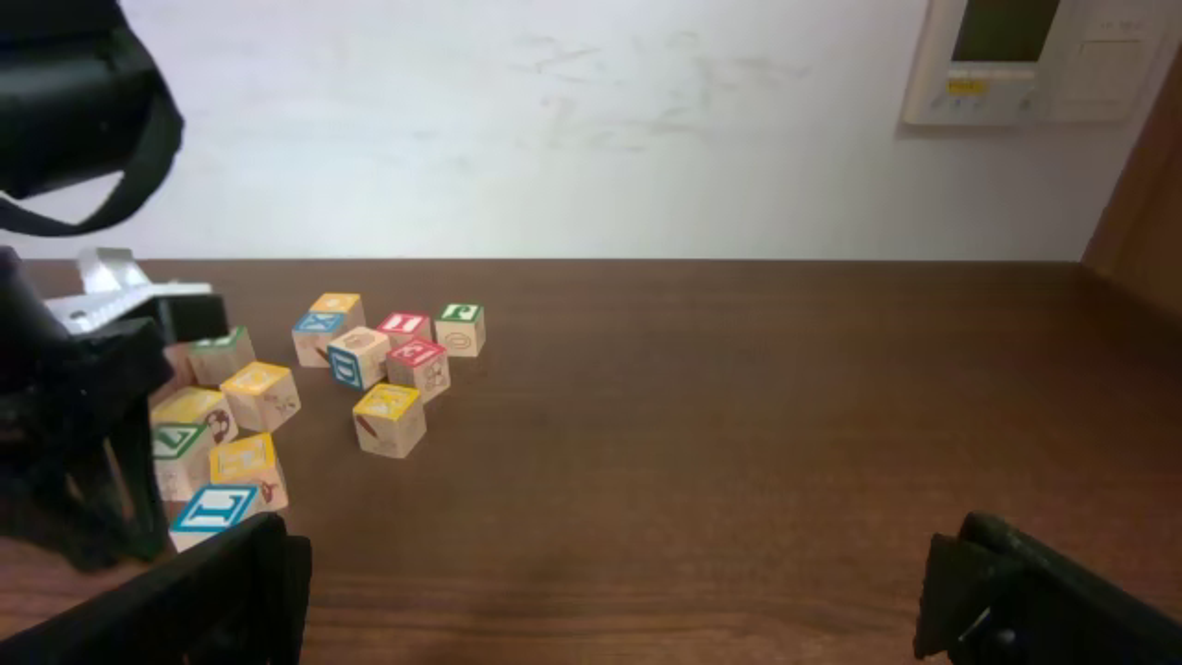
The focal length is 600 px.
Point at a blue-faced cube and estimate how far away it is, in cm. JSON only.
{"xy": [224, 505], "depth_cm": 28.5}
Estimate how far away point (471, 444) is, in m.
0.373
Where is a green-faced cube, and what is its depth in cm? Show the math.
Pixel: (462, 320)
Edge pixels: (459, 303), (459, 355)
Size in pixels = 355 - 303 = 52 px
Real size: about 3.9 cm
Distance = focal length * real size / size in pixels = 600 * 3.9 / 52 = 45.0 cm
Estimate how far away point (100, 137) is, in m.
0.224
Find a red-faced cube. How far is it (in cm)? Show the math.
Pixel: (416, 361)
Edge pixels: (386, 371), (447, 371)
Size in pixels = 447 - 386 = 61 px
Real size: about 4.0 cm
Distance = focal length * real size / size in pixels = 600 * 4.0 / 61 = 39.3 cm
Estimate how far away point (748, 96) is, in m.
0.555
